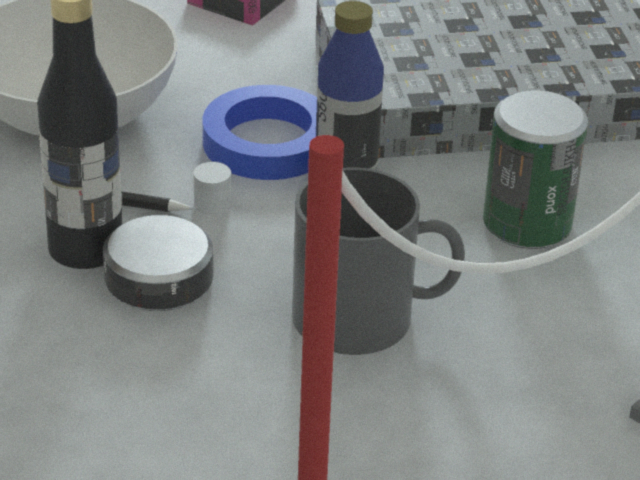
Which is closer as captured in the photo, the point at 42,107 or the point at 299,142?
the point at 42,107

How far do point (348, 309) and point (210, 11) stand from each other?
20.70 inches

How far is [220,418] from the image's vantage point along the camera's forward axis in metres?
1.256

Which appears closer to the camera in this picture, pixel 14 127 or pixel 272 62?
pixel 14 127

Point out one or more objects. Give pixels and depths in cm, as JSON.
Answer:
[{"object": "cylinder", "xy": [212, 188], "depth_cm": 143.7}]

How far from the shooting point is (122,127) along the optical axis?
1.552 meters

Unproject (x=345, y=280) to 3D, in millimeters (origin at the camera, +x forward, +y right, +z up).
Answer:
(1275, 18, -29)

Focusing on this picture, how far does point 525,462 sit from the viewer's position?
123.1 centimetres

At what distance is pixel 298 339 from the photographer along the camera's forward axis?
1329mm

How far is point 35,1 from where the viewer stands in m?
1.598

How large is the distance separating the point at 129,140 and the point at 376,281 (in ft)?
1.154

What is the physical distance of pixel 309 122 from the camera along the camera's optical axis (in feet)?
5.061

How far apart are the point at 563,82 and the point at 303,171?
24.4 centimetres

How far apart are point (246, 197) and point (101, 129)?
0.191 meters

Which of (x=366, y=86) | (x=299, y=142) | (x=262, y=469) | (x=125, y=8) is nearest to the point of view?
(x=262, y=469)

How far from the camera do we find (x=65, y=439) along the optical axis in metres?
1.234

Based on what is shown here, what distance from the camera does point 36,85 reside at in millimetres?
1592

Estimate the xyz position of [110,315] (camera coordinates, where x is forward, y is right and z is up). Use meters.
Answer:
(1.344, -0.160, -0.058)
